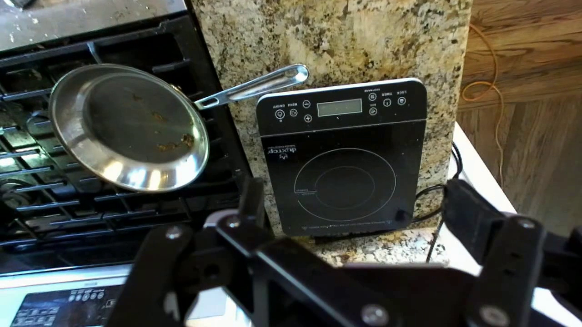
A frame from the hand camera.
Question: Can you tell if the surface at (568,232) is closer to the camera than the surface at (49,231)?
Answer: No

Question: From the viewpoint of this shot, is the surface at (359,44) under 0.4m away?
Answer: No

Question: Determine the distance from the surface at (568,232) to the surface at (111,191). In m, please.
Answer: 2.702m

Question: Depth of the surface at (392,22) from the viewer (m)?
Answer: 0.517m

Question: From where this photo was taken, how far away is the surface at (97,128) (m)?
Answer: 0.617m

Question: For this image, determine the depth of the surface at (136,88). In m, please.
Answer: 0.571m

Question: What's the camera's distance to the surface at (111,191) (m)?
Answer: 0.761m

Question: In the actual world, the surface at (359,44) is how far from the surface at (49,231) (m)?
Answer: 0.881m

